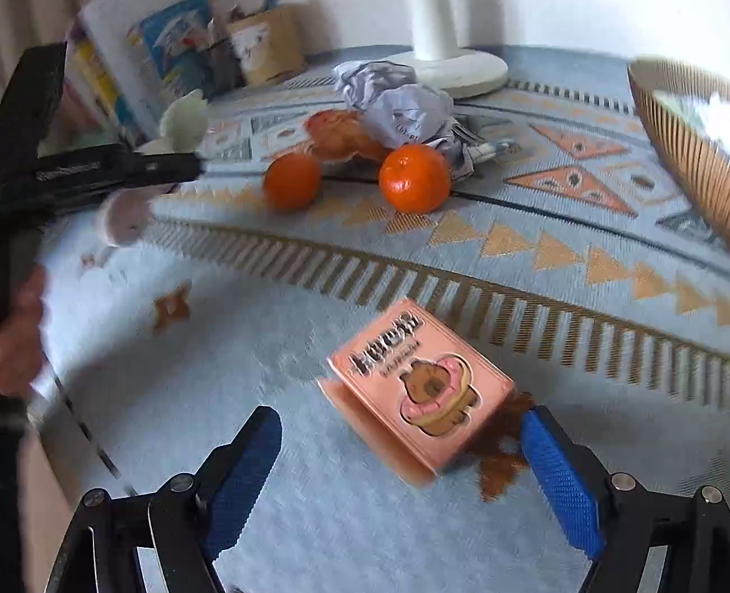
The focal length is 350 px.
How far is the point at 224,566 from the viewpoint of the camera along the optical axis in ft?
0.320

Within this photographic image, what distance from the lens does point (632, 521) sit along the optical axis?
0.143 ft

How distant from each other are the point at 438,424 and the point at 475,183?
0.473 ft

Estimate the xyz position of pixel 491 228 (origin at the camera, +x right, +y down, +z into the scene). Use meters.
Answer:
(0.064, -0.035, 0.166)

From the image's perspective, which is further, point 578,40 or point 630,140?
point 578,40

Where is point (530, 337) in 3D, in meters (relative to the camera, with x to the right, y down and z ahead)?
(0.066, 0.017, 0.127)

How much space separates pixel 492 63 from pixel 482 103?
0.263 ft

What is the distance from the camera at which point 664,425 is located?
8.7 centimetres

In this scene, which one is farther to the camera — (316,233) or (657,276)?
(316,233)

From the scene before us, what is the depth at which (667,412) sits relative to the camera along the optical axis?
9.0cm

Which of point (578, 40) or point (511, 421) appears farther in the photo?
point (578, 40)

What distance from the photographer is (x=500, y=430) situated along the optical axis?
0.360 ft

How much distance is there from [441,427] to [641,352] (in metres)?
0.091

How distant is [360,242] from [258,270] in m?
0.058

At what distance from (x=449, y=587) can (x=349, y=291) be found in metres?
0.132

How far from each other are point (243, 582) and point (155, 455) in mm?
75

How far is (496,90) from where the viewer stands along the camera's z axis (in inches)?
10.33

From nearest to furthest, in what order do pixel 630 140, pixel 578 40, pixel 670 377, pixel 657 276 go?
pixel 670 377, pixel 657 276, pixel 630 140, pixel 578 40

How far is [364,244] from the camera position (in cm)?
17.8

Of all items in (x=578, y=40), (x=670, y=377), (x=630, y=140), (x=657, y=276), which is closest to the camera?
(x=670, y=377)

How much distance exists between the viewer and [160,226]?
24.9 cm

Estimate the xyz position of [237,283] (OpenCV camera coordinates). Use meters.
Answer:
(-0.071, -0.007, 0.184)

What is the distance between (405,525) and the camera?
3.85 inches
